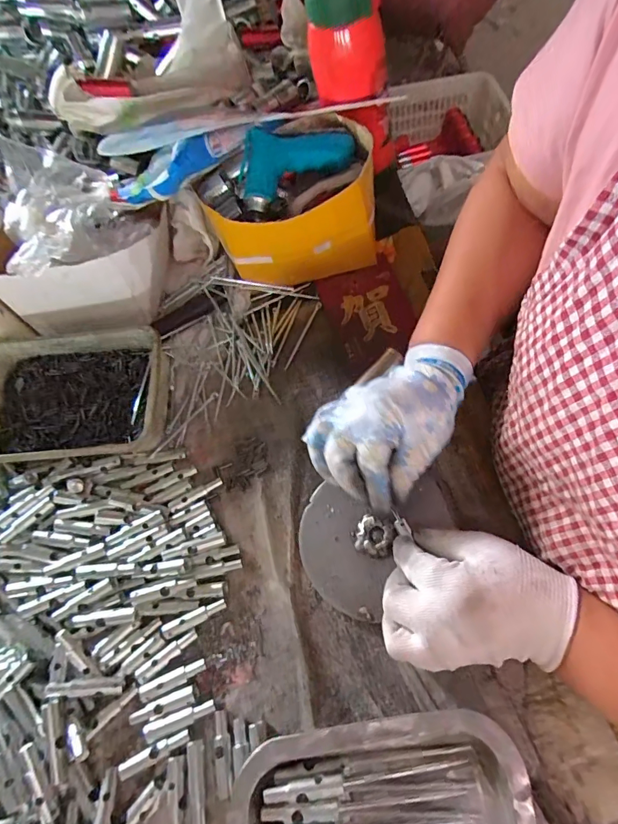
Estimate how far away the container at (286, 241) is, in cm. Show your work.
Endpoints: (212, 234), (372, 140)
True span: about 20.0 cm
Apparent span = sqrt((372 - 212)^2 + (234 - 140)^2) = 186 px
Focal length: about 420 px
Depth = focal length * true span / apparent span = 420 * 20.0 / 186 = 45.2 cm
